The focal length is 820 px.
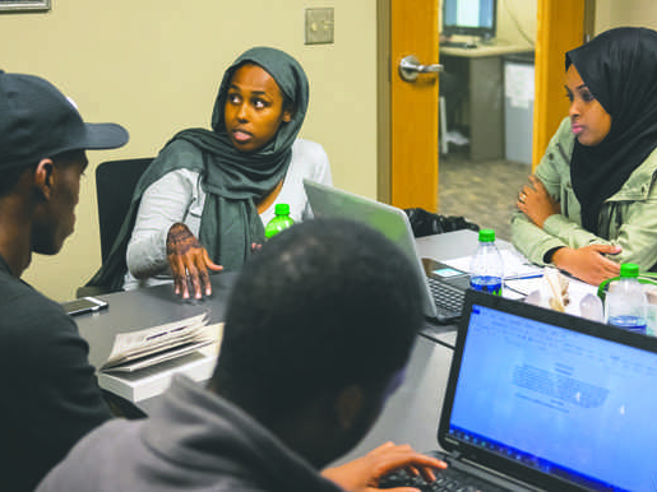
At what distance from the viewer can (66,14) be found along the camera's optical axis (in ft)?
9.28

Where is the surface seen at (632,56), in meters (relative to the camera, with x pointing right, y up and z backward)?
(0.80, 0.50, -2.17)

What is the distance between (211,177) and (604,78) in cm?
111

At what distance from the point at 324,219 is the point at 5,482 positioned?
0.72 m

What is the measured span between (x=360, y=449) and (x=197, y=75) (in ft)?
6.84

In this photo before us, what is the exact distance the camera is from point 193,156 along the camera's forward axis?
235 cm

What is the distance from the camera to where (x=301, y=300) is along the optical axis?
27.6 inches

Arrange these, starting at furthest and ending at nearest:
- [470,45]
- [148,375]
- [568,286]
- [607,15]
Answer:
1. [470,45]
2. [607,15]
3. [568,286]
4. [148,375]

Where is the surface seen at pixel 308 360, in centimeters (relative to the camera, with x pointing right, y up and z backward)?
(-2, -10, -70)

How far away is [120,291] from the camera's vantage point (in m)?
2.19

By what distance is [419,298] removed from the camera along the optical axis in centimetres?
77

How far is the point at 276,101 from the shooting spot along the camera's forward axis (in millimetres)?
2371

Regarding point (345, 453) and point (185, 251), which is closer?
point (345, 453)

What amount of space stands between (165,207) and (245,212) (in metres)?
0.23

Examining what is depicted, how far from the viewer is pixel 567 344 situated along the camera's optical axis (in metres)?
1.15

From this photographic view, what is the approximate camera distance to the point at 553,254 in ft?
6.94

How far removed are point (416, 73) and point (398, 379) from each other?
288 centimetres

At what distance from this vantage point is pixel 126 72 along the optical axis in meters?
2.96

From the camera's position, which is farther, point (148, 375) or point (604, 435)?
point (148, 375)

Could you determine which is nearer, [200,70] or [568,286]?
[568,286]

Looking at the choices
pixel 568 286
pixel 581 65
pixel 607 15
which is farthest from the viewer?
pixel 607 15

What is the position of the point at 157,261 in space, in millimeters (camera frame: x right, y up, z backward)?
(-436, -41, -2093)

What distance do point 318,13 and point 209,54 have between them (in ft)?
1.62
